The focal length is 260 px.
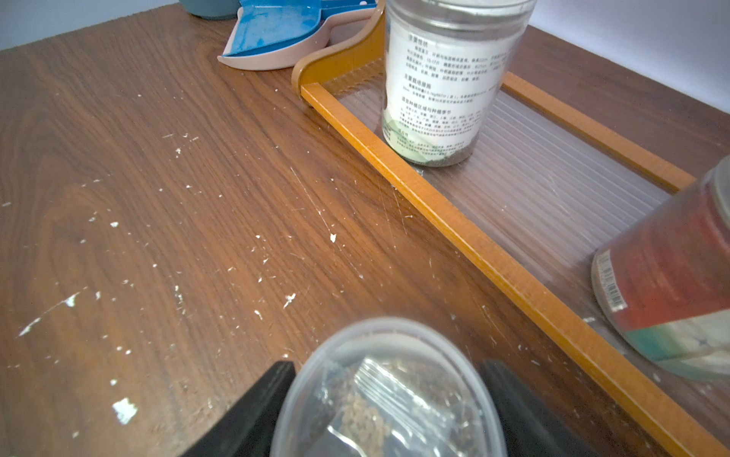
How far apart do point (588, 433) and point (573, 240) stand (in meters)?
0.121

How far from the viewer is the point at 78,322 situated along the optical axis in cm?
16.0

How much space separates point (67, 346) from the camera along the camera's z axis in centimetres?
15.3

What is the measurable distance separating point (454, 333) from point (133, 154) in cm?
30.3

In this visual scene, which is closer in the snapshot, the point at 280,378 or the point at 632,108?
the point at 280,378

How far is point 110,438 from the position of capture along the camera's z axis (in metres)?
0.133

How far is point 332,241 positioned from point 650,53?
478 mm

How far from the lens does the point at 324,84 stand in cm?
27.2

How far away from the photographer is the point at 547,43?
37.8 centimetres

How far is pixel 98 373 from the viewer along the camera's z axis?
0.484 feet

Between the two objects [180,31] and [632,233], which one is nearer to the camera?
[632,233]

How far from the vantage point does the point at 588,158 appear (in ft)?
0.819

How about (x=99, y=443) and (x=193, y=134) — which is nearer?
(x=99, y=443)

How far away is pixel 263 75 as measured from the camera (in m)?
0.300

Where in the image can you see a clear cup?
[378,411]

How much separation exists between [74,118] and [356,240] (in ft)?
0.988

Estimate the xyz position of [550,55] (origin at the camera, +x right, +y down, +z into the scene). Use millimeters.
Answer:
(253, -226, 359)

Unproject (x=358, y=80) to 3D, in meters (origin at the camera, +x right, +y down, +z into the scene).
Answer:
(-0.014, -0.154, 0.287)
